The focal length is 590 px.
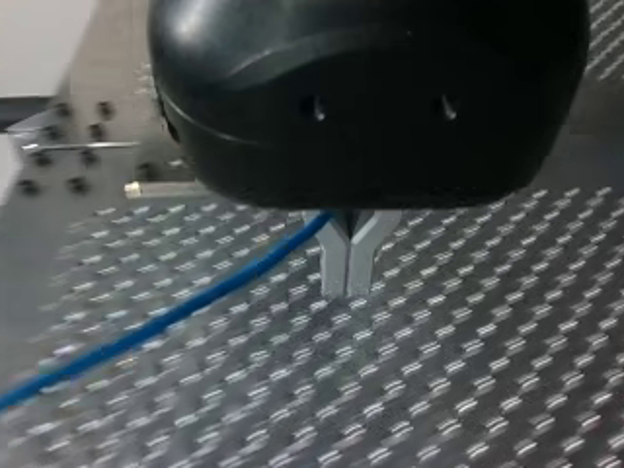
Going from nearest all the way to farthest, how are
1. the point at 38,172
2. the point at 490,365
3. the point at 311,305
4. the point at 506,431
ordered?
the point at 506,431 → the point at 490,365 → the point at 311,305 → the point at 38,172

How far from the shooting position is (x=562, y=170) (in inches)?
15.00

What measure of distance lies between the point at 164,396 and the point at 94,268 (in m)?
0.093

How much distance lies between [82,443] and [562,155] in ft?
1.085

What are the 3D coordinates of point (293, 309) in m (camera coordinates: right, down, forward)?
(-0.009, 0.038, 0.295)

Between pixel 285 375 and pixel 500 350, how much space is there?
0.332 feet

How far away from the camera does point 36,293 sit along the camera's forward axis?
300 millimetres

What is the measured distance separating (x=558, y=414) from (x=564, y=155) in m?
0.200

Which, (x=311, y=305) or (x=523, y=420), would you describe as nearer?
(x=523, y=420)

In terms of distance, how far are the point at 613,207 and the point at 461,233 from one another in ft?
0.314

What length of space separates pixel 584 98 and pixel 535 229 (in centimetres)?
16.2

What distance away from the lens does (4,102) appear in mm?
491

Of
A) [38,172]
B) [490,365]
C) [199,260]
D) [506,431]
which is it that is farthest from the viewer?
[38,172]

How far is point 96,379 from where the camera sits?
0.262 meters

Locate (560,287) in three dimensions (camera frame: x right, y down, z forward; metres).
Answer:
(0.128, 0.028, 0.307)

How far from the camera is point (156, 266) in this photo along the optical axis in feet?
1.034

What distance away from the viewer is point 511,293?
30.4cm

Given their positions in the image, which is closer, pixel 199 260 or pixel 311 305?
pixel 311 305

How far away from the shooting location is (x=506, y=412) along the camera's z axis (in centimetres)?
25.4

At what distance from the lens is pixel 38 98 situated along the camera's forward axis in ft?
1.623

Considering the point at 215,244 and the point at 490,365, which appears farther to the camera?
the point at 215,244

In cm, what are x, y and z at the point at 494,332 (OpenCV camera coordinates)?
(8.8, 4.7, 28.6)

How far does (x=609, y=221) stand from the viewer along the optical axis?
34.6cm
